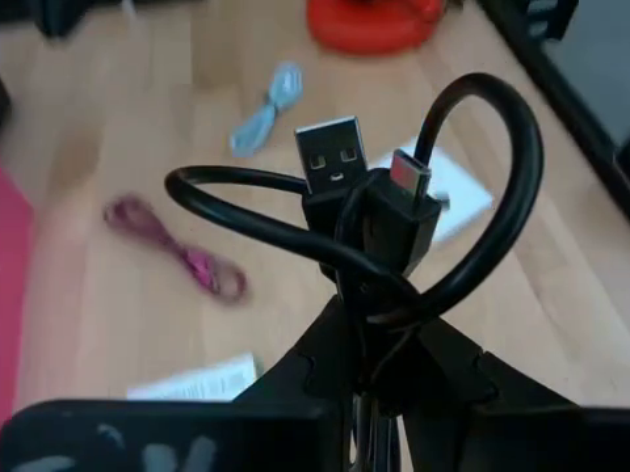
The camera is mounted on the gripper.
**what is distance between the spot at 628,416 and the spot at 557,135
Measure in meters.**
~0.403 meters

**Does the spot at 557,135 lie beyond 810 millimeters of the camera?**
No.

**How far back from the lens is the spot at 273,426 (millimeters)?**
Roughly 35 millimeters.

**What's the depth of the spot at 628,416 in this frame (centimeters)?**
3.4 centimeters.

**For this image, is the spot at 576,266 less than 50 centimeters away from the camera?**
Yes.

